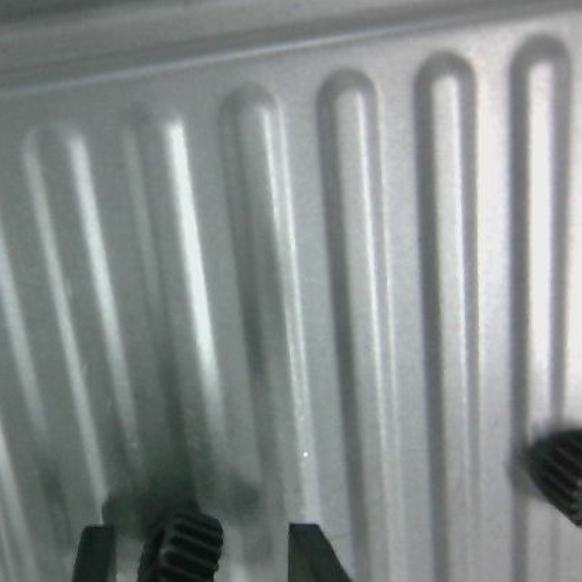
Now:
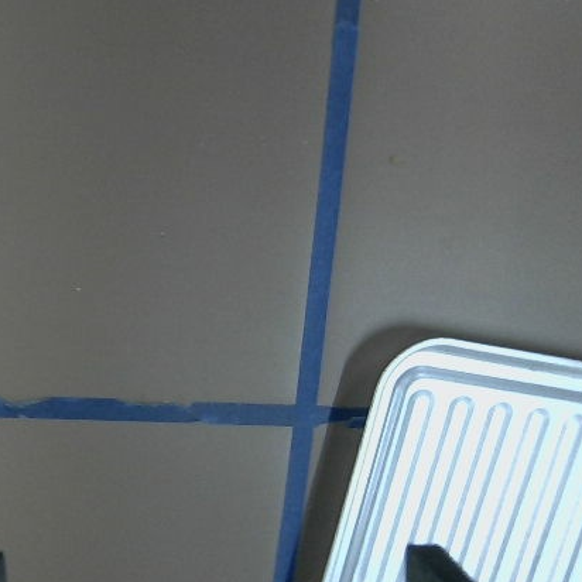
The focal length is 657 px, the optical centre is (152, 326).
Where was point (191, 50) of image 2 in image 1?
out of view
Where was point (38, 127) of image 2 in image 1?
out of view
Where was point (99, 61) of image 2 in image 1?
out of view
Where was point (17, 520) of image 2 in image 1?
out of view
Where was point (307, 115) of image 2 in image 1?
out of view
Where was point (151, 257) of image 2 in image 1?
out of view
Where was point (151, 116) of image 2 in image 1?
out of view
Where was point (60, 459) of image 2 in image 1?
out of view
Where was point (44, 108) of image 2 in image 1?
out of view
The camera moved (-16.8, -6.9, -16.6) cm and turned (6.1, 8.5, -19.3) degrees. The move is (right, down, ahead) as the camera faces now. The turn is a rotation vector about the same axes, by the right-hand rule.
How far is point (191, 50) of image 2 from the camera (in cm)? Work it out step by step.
Same point in image 1: out of view, so can't triangulate
Depth by eye ≈ 25.6 cm
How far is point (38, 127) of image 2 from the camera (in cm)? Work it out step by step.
Same point in image 1: out of view, so can't triangulate
Depth by eye ≈ 25.4 cm
